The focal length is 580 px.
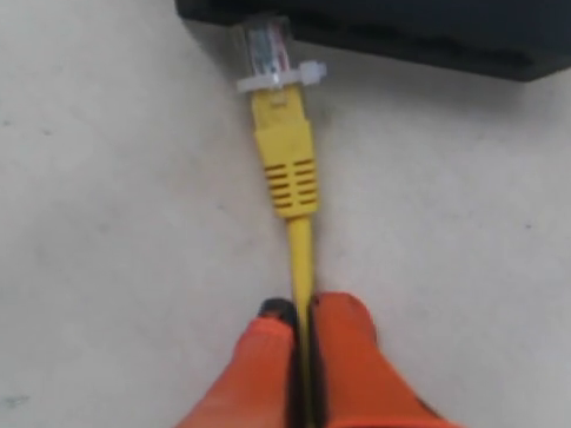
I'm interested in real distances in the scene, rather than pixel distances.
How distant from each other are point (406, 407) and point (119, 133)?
3.22 inches

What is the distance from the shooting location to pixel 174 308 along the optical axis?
127 mm

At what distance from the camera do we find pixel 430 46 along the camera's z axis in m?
0.118

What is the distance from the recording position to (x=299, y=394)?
0.104 m

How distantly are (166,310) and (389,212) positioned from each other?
55 millimetres

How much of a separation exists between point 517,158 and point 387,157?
0.034m

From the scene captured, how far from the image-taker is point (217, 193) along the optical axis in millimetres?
128

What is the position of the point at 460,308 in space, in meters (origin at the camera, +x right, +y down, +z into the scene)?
(0.042, 0.023, 0.141)

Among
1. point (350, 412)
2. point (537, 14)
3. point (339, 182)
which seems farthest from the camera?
point (339, 182)

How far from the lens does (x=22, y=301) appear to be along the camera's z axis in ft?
0.402

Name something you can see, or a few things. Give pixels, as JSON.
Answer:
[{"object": "yellow ethernet cable", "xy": [290, 153]}, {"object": "clear plug", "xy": [266, 51]}]

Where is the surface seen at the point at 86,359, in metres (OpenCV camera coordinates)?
(-0.041, 0.030, 0.124)

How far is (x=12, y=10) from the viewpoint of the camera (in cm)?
12.1

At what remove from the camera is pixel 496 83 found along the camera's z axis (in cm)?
14.1

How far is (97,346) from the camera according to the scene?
4.91 inches

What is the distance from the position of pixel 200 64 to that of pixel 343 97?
1.30 inches

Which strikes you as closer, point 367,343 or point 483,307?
point 367,343

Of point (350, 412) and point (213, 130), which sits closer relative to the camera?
point (350, 412)
